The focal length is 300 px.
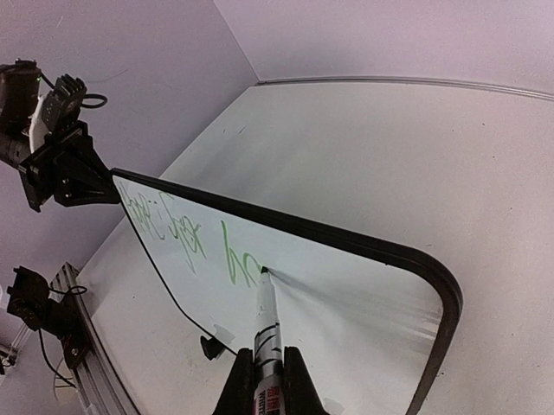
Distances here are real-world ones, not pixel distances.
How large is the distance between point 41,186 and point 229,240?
23.6cm

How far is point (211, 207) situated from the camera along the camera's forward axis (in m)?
0.147

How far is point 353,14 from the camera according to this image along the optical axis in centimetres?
49.6

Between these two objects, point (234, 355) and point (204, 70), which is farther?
point (204, 70)

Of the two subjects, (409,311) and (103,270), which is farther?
(103,270)

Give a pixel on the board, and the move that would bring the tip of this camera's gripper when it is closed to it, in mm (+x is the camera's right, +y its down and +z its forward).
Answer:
[363, 320], offset (34, -8, 13)

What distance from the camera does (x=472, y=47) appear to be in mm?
392

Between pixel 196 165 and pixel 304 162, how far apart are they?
27.4 cm

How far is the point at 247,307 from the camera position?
7.47 inches

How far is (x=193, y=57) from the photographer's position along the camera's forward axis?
2.274ft

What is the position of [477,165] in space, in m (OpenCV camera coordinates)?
(0.274, -0.057, 0.328)

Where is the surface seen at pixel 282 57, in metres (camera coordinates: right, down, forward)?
(0.032, -0.398, 0.716)

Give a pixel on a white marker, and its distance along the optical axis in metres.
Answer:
[267, 318], 0.106 metres

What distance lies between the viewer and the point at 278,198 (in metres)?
0.460

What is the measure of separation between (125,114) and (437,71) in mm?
681

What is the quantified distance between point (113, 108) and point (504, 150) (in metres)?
0.749

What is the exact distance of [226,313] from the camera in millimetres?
231

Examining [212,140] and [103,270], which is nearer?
[103,270]

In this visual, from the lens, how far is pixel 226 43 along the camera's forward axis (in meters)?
0.745
